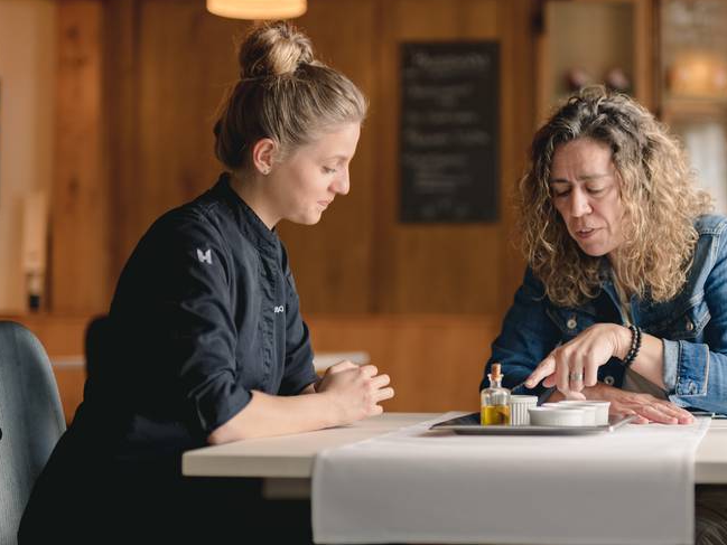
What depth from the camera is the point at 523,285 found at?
2612 millimetres

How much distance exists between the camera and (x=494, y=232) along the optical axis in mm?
5819

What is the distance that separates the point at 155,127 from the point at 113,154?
25 centimetres

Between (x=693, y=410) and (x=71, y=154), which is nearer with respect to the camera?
(x=693, y=410)

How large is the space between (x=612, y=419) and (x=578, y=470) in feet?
1.78

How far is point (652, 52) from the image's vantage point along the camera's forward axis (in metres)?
5.64

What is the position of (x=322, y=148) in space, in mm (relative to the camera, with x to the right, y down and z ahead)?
(-71, -215, 2176)

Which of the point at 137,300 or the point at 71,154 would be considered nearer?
the point at 137,300

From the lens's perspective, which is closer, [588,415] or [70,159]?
[588,415]

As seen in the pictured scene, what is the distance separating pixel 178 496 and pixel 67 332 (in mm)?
4272

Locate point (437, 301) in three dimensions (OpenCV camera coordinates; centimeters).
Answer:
(35, 14, 587)

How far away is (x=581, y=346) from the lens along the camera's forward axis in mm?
2150

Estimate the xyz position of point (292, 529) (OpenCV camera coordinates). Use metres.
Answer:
(-0.11, 0.42, 2.07)

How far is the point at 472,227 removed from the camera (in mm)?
5837

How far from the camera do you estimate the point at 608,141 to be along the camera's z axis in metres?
2.47

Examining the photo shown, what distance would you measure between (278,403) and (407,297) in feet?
13.0

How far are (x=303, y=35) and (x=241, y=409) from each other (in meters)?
0.77

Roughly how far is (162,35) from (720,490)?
15.3 ft

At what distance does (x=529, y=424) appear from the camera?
197 cm

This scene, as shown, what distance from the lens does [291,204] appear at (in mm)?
2193

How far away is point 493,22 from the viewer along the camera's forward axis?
5.80 m
